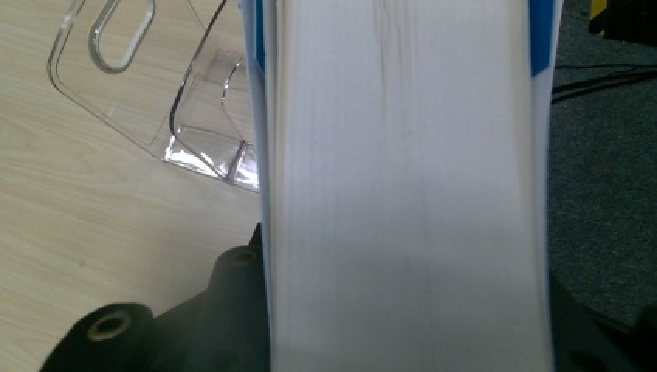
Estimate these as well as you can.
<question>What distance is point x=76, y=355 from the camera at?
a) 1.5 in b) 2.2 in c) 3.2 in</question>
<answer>b</answer>
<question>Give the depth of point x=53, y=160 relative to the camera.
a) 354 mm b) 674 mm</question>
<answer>a</answer>
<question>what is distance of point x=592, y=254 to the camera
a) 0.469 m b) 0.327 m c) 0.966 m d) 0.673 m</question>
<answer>c</answer>
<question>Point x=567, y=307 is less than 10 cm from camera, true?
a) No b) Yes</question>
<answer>b</answer>
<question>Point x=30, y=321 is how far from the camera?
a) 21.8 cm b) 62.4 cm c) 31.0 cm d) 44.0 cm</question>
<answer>c</answer>
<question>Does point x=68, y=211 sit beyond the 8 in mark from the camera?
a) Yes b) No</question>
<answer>a</answer>
